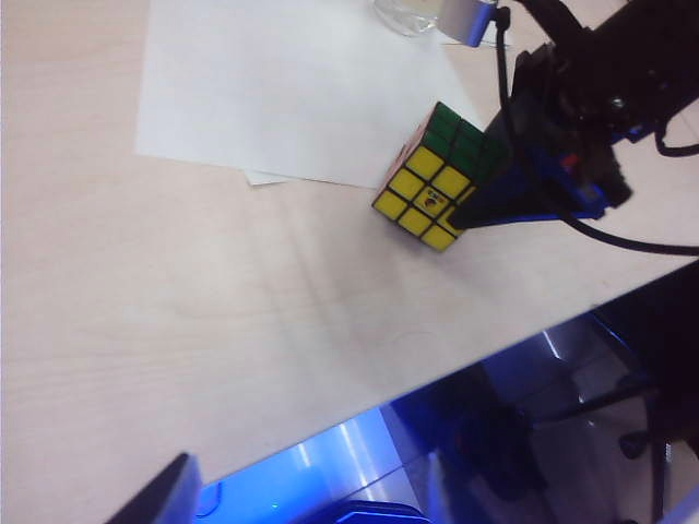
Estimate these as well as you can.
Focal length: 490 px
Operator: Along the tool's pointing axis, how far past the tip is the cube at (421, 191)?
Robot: Approximately 0.228 m.
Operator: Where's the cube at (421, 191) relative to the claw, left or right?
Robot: Right.
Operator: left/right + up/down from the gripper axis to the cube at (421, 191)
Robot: Right 0.046 m and down 0.031 m.
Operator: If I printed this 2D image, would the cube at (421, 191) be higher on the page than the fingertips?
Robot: Yes.
